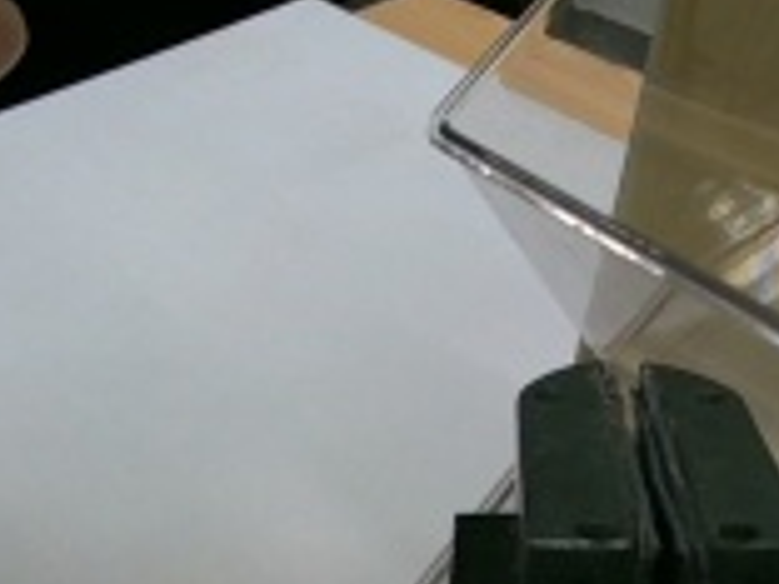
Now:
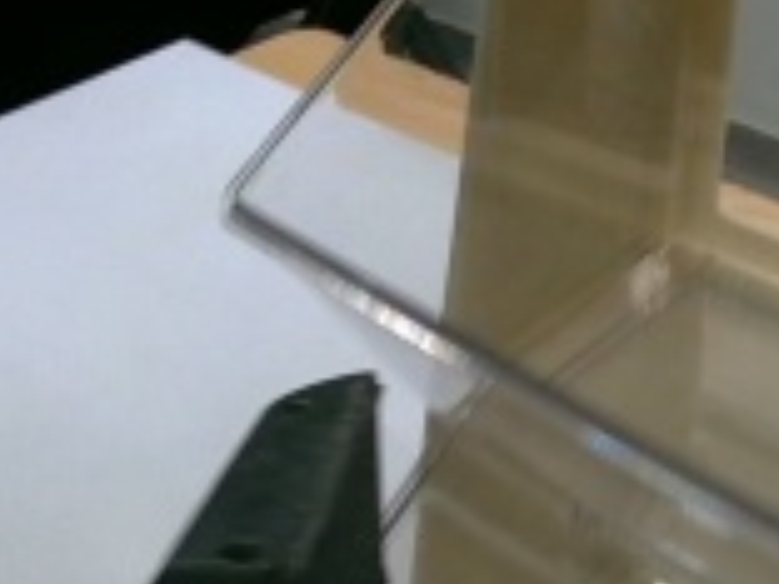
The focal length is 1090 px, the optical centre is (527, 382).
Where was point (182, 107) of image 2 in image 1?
[312, 60]
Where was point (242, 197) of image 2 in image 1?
[448, 119]
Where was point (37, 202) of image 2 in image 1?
[171, 145]
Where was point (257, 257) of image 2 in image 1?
[380, 208]
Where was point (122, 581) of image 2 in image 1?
[251, 506]
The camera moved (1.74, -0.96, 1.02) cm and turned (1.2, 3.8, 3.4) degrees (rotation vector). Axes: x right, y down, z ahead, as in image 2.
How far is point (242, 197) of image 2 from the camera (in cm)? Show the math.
Same point in image 1: (448, 119)
Lens distortion: small
Corrected for the turn = (448, 119) rotated by (-1.2, -3.8, -3.4) degrees = (361, 148)
Parallax in x = 361 - 242 = 119 px
Pixels from centre = 361 - 527 = -166 px
Depth = (focal length × move right - pixels from centre × move ahead) / parallax = (1090 × 1.74 - (-166) × 1.02) / 119 = (1896.6 - (-169.32)) / 119 = 2065.92 / 119 = 17.4 cm
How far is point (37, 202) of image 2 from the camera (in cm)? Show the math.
Same point in image 1: (171, 145)
Lens distortion: small
Corrected for the turn = (171, 145) rotated by (-1.2, -3.8, -3.4) degrees = (78, 187)
Parallax in x = 78 - 37 = 41 px
Pixels from centre = 78 - 527 = -449 px
Depth = (focal length × move right - pixels from centre × move ahead) / parallax = (1090 × 1.74 - (-449) × 1.02) / 41 = (1896.6 - (-457.98)) / 41 = 2354.58 / 41 = 57.4 cm
